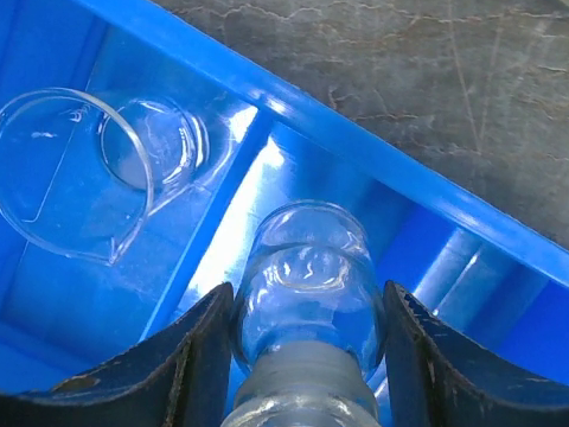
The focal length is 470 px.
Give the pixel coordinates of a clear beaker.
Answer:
[78,165]

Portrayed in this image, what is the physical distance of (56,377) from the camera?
0.245 meters

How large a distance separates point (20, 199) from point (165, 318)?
0.299 feet

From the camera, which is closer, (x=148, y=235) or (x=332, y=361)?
(x=332, y=361)

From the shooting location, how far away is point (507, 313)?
0.234 meters

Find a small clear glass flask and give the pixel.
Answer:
[309, 361]

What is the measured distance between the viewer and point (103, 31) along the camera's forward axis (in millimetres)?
212

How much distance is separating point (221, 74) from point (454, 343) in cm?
9.5

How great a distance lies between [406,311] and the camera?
0.113m

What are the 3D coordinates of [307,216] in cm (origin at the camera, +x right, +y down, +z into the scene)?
(0.8, 0.1, 15.7)

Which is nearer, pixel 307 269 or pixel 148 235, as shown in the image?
pixel 307 269

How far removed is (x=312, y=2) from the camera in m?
0.209

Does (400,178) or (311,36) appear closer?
(400,178)

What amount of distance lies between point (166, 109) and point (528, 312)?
207 mm

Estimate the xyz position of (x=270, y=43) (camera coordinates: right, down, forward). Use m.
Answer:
(-0.006, -0.077, 0.215)

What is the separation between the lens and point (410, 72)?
0.213 meters

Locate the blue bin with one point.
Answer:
[429,206]

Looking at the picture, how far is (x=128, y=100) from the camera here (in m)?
0.222

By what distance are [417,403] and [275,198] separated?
0.151m

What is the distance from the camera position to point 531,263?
5.49 inches
